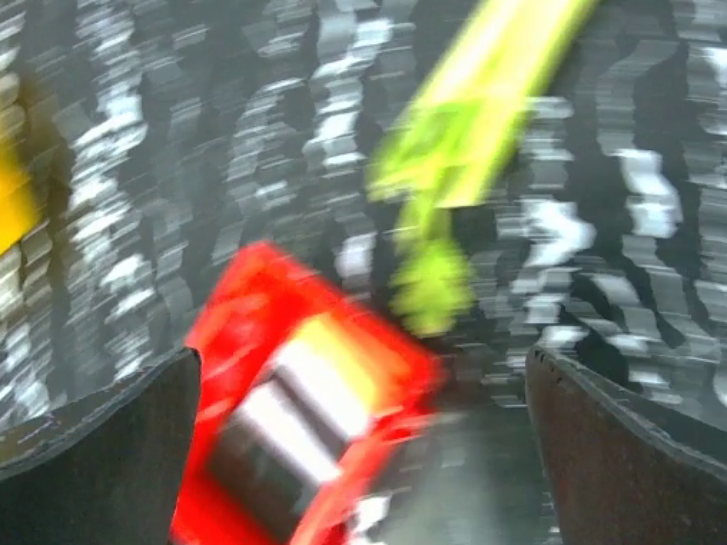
Which has more distance from the camera: the leek seen at (491, 107) or pixel (251, 218)?
pixel (251, 218)
Guess how far pixel (182, 182) is from the lens. Use m. Just the number.
0.43
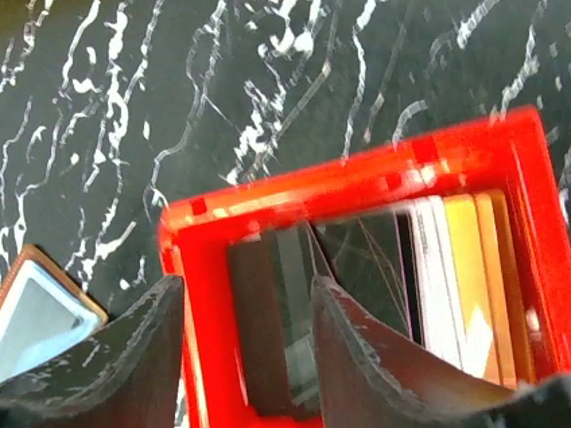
Which has more distance from the camera: the whitish card seen at (431, 276) or pixel (30, 168)?
pixel (30, 168)
Guess how far pixel (239, 14) is from the lens. Use m. Just the number.
0.30
